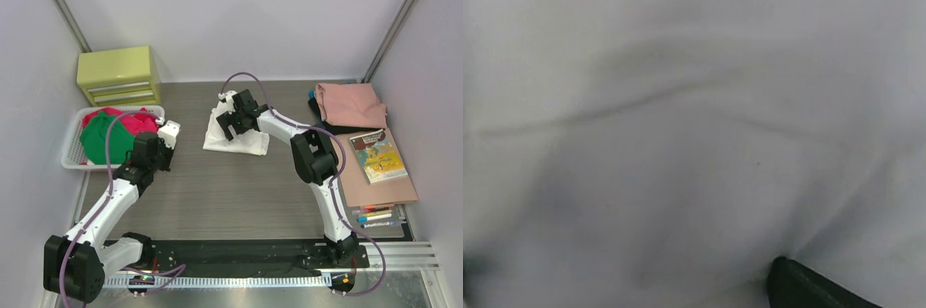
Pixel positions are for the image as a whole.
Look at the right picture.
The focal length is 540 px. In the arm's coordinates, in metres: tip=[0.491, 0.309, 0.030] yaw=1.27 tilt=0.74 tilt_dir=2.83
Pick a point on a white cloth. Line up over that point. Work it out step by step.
White cloth: at (634, 84)
Going straight down, the gripper lands at: (611, 270)
Offset right in the image ≈ 0.005 m
Offset up in the image ≈ 0.050 m
Image right, in the arm's axes = (cos(yaw), sin(yaw)) = (cos(1.27), sin(1.27)) = (0.296, 0.955)
Image up, in the arm's axes = (-sin(yaw), cos(yaw)) = (-0.955, 0.296)
Move = offset right × image right + offset up × image up = 0.005 × (0.296, 0.955) + 0.050 × (-0.955, 0.296) = (-0.046, 0.020) m
Target = tip + move = (0.491, 0.309) + (-0.046, 0.020) = (0.445, 0.329) m
Distance to move = √((-0.046)² + 0.020²) = 0.050 m
Lined up already (within 0.02 m)? 0.050 ≥ 0.02, so no
